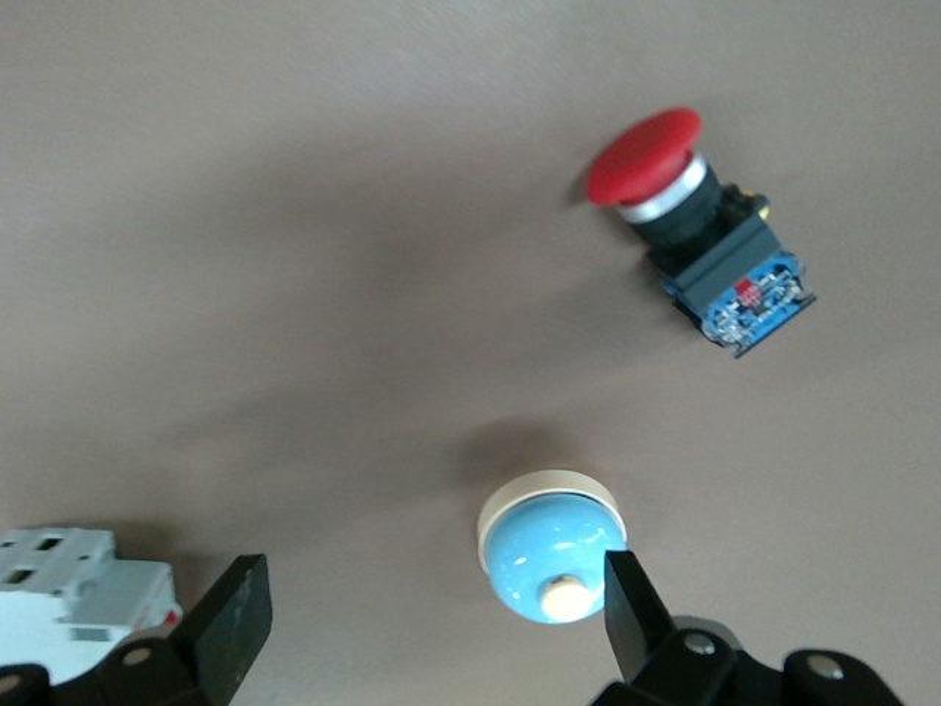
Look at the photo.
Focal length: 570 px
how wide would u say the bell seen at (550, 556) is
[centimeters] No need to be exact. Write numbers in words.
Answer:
six centimetres
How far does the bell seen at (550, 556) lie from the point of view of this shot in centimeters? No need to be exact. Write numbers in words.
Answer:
twenty-two centimetres
